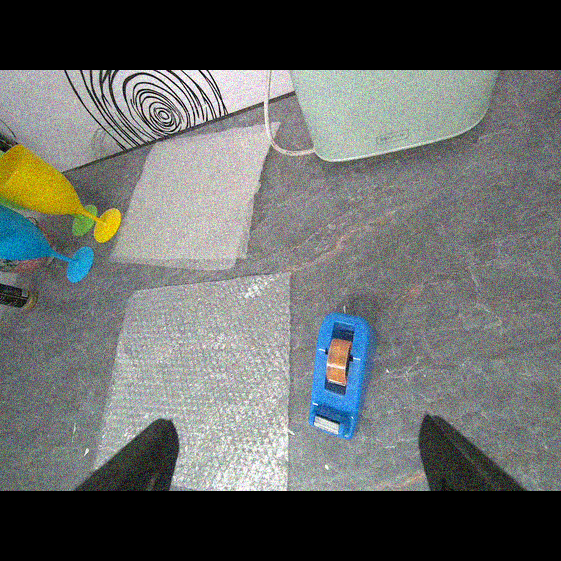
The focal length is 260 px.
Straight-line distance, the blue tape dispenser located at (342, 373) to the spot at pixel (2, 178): 60.1 centimeters.
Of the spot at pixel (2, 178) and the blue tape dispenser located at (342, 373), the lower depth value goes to the blue tape dispenser located at (342, 373).
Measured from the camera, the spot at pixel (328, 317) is 28.3 centimeters away.
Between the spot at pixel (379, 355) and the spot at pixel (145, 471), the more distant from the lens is the spot at pixel (379, 355).
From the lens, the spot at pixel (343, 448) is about 28.1 centimeters away.
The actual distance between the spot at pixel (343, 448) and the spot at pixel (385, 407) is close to 6.2 centimeters.
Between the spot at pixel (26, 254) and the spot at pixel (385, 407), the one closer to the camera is the spot at pixel (385, 407).
